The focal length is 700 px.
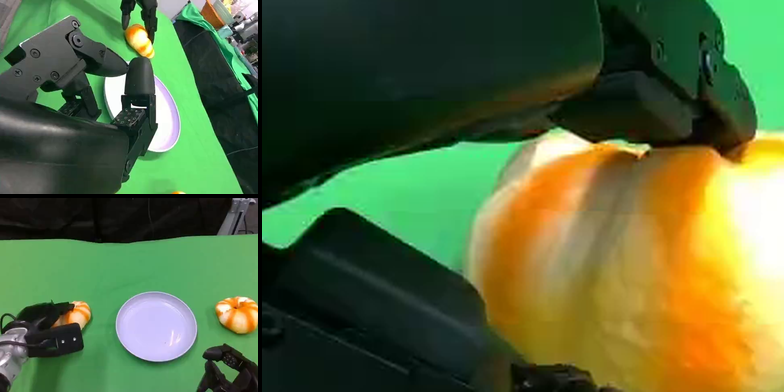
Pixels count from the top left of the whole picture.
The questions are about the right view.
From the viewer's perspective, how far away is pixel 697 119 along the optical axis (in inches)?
5.28

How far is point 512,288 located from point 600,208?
0.026m

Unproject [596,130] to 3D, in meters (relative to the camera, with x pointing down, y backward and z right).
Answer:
(-0.011, -0.124, 0.013)

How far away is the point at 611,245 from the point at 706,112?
0.104 ft

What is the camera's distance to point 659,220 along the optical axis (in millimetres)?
133

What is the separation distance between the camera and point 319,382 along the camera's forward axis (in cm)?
7.9

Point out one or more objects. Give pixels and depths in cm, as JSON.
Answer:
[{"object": "orange-and-white bread", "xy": [714, 272], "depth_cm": 12.8}]

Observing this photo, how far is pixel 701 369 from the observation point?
0.129m

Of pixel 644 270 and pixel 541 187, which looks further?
pixel 541 187

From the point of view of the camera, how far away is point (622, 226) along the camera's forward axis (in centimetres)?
13.6

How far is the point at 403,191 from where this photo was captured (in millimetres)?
253

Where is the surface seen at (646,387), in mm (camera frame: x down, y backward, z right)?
(38, -133, 24)

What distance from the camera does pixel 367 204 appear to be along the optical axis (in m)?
0.250

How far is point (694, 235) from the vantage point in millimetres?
130

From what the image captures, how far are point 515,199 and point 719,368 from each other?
0.057 m

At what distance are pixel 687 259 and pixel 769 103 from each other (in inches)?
5.52
